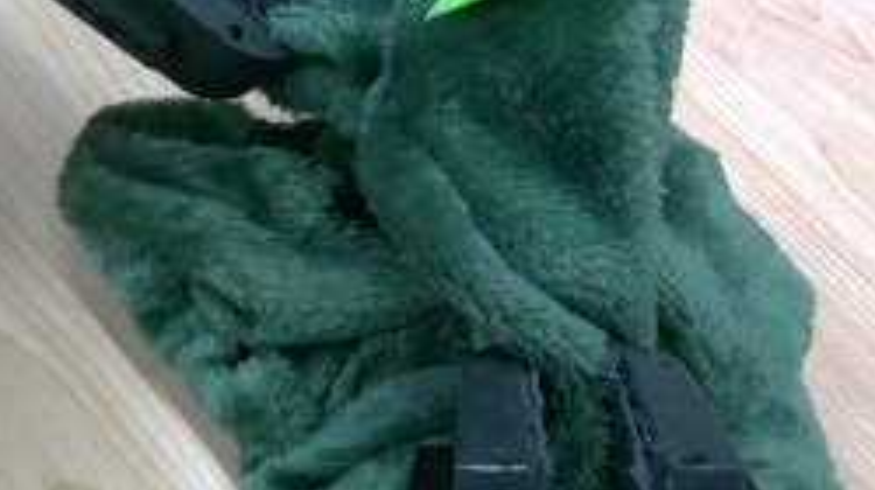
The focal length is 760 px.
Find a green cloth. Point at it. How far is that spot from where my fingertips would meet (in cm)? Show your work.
Where the fingertips would meet: at (563, 400), depth ≈ 11.2 cm
Green cloth: at (481, 204), depth ≈ 9.9 cm
Forward = object depth − fingertip depth = 9.9 − 11.2 = -1.3 cm
Right of the fingertips ≈ -1.2 cm
Down from the fingertips ≈ -2.6 cm
Distance = √(forward² + right² + down²) = √((-1.3)² + (-1.2)² + (-2.6)²) = 3.1 cm
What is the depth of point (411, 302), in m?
0.140
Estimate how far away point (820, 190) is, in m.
0.228
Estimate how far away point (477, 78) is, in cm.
10.3
